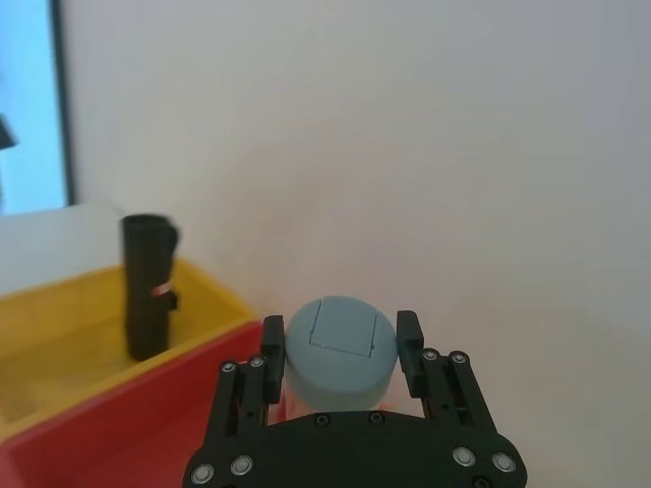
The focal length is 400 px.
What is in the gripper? The gripper is holding a rounded object with a pale blue-grey top.
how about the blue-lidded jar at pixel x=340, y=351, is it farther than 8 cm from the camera yes
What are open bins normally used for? They are normally used for storing or sorting items.
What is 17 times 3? 51
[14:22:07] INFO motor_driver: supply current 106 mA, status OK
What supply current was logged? 106 mA
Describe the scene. A black two-fingered gripper holds a rounded, pale blue-grey object in front of a plain, light wall. To the left are a red bin and a yellow bin, with a dark cylindrical object upright by the yellow one. A bright blue area is visible at the upper left edge.
